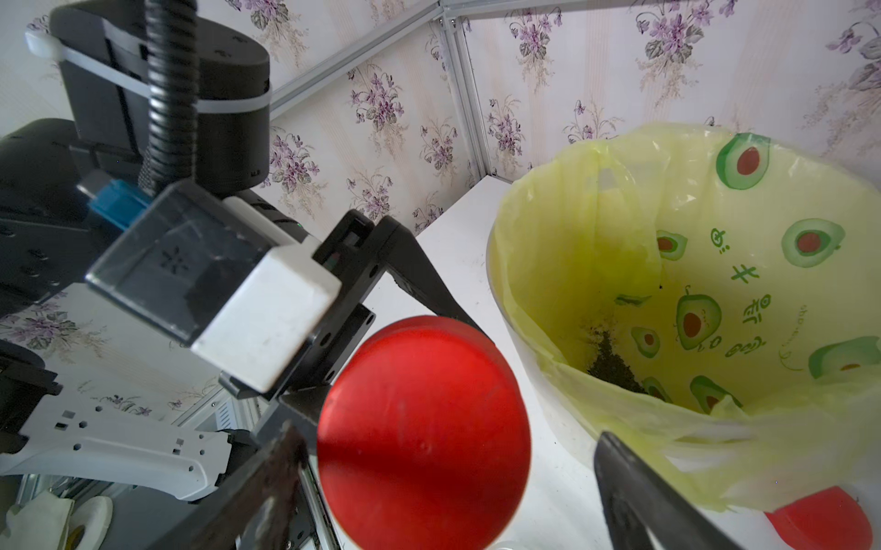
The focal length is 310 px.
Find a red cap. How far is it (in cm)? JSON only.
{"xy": [423, 426], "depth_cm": 9.1}
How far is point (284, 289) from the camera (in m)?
0.09
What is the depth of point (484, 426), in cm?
9.3
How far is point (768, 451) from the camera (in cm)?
16.9
